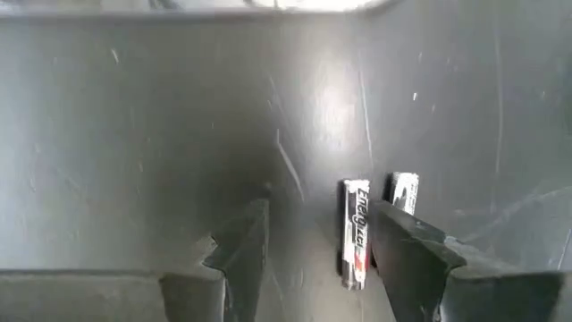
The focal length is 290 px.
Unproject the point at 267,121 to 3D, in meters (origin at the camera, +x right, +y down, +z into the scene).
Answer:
(-0.009, -0.018, 0.116)

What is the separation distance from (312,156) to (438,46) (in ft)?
0.23

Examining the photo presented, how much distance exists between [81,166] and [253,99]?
71 mm

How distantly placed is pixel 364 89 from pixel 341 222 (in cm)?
5.5

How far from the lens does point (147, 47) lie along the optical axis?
0.11 m

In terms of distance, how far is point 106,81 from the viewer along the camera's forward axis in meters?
0.11

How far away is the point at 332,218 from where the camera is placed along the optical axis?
0.12 m

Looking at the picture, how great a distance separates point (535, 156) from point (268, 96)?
11.9cm

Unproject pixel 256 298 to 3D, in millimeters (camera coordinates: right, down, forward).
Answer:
(-10, 39, 85)

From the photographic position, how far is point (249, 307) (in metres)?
0.08

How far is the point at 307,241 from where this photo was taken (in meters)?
0.12

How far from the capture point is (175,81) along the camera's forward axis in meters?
0.11

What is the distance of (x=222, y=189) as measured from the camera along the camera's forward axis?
0.376ft

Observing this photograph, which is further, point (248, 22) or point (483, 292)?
point (248, 22)

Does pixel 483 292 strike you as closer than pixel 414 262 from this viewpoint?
Yes

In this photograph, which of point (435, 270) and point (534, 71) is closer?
point (435, 270)

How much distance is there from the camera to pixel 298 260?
4.64 inches
